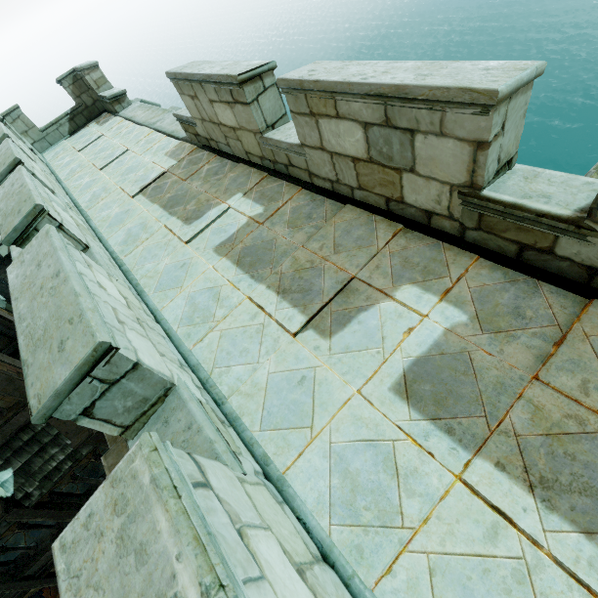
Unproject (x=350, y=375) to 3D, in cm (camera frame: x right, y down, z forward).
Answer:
(45, 68, 275)

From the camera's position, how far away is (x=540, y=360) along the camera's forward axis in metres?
2.36

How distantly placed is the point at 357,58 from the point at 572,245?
95.8 metres

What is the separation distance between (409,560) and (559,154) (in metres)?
61.6

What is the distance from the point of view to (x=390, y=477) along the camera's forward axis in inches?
86.5

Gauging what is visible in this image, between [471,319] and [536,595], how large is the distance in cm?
176

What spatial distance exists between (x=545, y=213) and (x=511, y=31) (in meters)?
91.3

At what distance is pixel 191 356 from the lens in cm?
338

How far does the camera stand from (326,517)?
7.14ft

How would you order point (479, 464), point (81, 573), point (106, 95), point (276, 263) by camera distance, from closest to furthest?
point (81, 573)
point (479, 464)
point (276, 263)
point (106, 95)

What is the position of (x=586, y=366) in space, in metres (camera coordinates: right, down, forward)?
(2.01, 0.48, 2.21)

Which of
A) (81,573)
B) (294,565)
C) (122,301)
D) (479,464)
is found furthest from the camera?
(122,301)

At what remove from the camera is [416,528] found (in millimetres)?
2006

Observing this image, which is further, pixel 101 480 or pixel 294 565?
pixel 101 480

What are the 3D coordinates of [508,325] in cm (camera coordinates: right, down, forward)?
(170, 22, 257)

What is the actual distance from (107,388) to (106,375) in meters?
0.13

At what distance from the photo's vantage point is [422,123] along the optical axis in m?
2.56

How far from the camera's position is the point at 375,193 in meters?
3.62

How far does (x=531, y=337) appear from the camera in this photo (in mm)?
2466

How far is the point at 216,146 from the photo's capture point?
6.10 m

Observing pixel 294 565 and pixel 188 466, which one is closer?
pixel 188 466

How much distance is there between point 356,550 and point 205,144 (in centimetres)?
695
